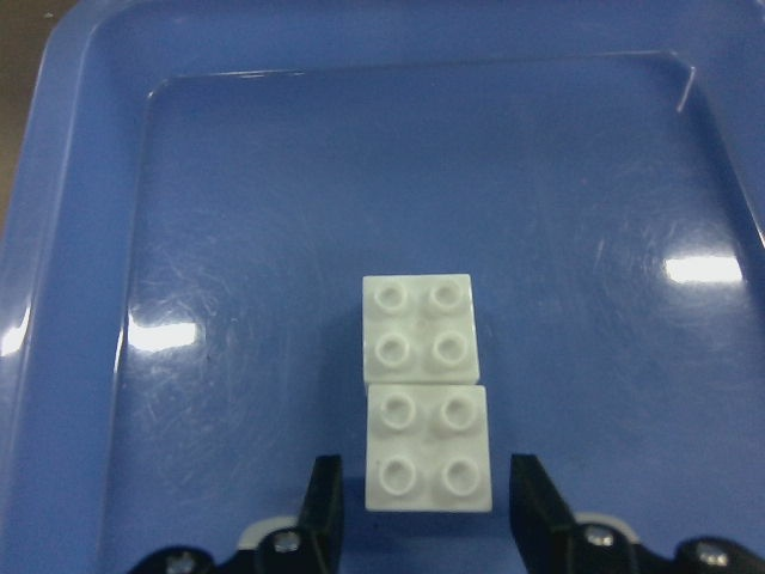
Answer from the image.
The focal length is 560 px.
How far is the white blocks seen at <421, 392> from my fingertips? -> I estimate 30 mm.
